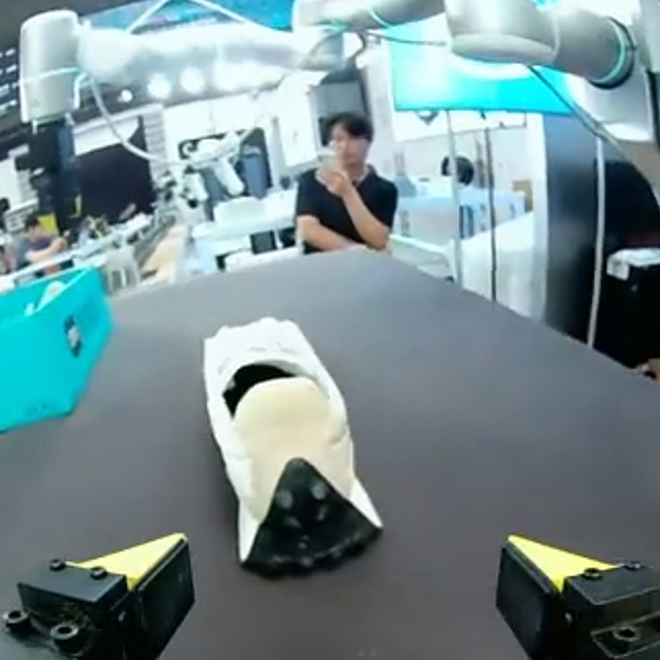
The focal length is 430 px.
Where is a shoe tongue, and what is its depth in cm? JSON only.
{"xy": [285, 421], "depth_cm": 22.1}
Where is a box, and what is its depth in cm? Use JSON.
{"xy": [13, 359], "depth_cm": 41.4}
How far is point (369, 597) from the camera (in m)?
0.23
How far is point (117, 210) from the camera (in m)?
4.59
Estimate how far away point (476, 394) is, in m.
0.42
